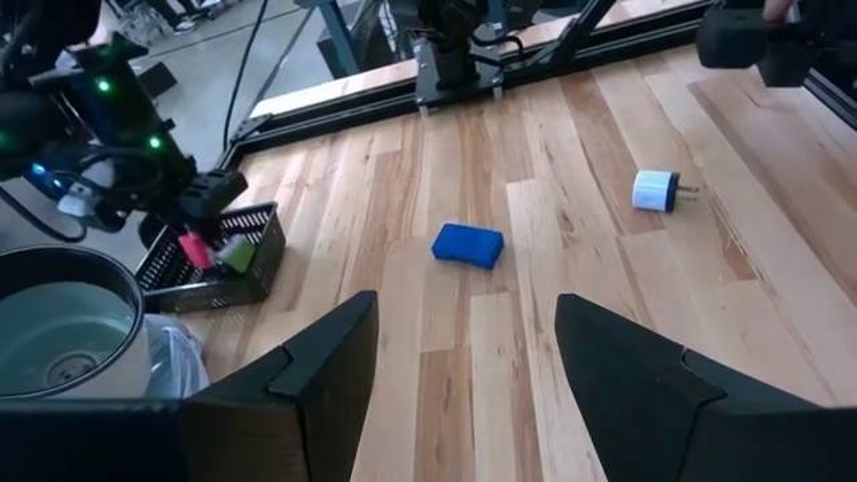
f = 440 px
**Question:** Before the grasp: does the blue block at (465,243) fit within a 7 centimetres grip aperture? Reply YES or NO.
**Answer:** YES

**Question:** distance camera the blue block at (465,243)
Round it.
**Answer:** The estimated depth of the blue block at (465,243) from the camera is 41 centimetres.

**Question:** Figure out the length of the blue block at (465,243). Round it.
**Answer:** In real life, the blue block at (465,243) is about 6 centimetres long.

